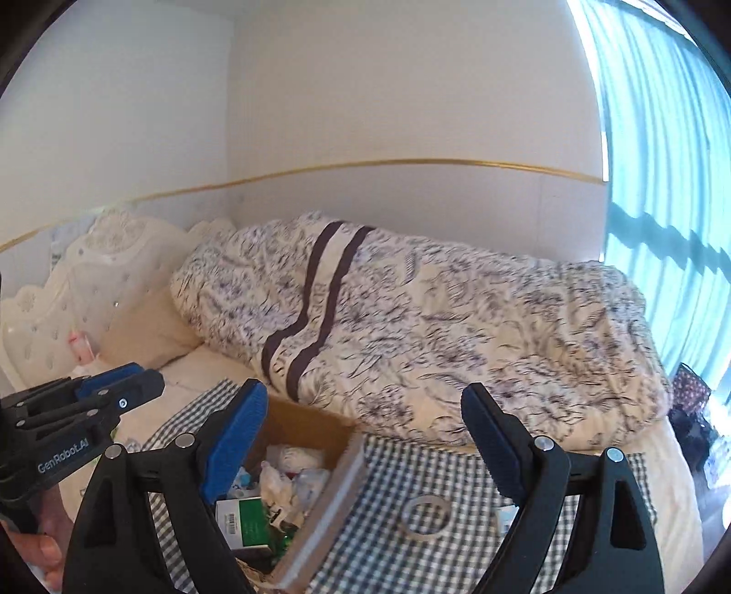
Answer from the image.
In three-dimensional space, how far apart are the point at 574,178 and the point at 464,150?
19.3 inches.
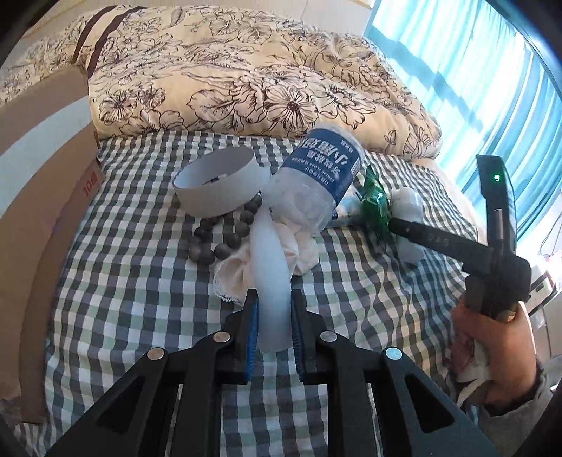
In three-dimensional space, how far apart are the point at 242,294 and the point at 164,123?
10.6 inches.
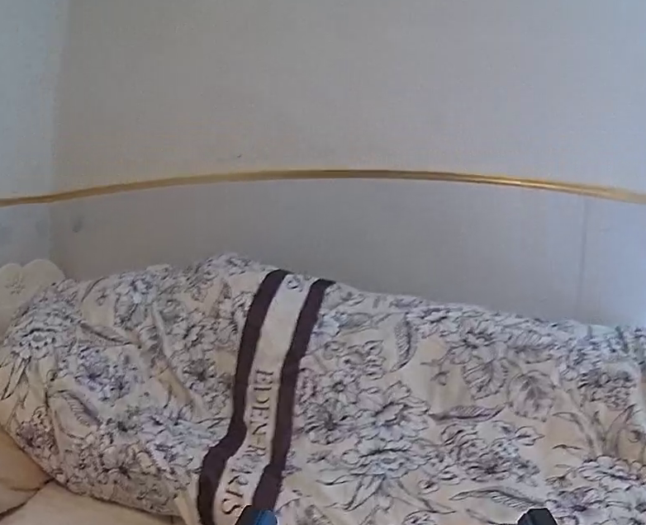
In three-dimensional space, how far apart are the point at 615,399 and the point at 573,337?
6.9 inches.
